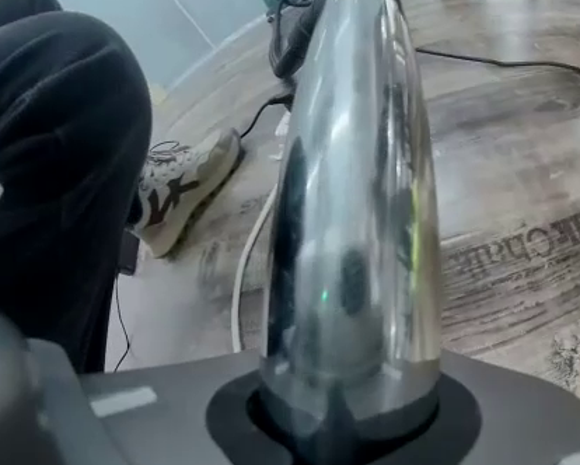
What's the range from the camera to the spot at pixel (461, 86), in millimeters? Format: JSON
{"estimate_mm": 187}
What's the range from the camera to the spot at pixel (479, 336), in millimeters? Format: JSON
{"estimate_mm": 106}
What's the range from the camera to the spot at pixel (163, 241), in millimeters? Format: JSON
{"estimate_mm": 382}
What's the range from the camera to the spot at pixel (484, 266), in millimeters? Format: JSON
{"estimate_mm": 121}
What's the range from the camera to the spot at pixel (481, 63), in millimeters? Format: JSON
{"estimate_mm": 179}
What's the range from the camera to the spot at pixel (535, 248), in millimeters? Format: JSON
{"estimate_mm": 96}
